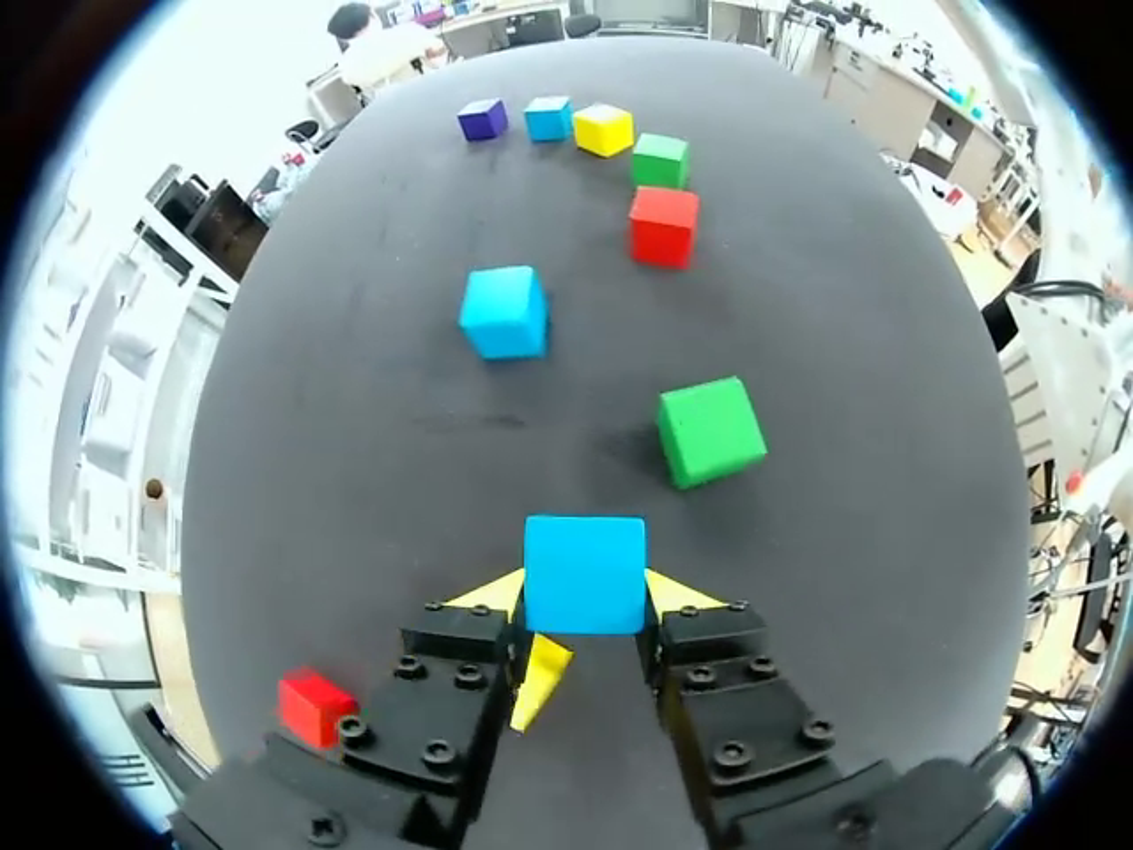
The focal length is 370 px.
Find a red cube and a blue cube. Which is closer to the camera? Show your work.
Red cube: pixel (662, 213), depth ~ 15.5 cm
Blue cube: pixel (585, 562), depth ~ 9.0 cm
Compare the depths: 9.0 < 15.5
Closer to the camera: blue cube
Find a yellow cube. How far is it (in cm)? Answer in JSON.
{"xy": [604, 128], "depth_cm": 19.2}
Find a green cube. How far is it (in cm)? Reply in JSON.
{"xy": [705, 420], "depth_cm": 12.6}
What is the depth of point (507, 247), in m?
0.20
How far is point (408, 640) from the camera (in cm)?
6.9
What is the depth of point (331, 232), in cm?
23.4
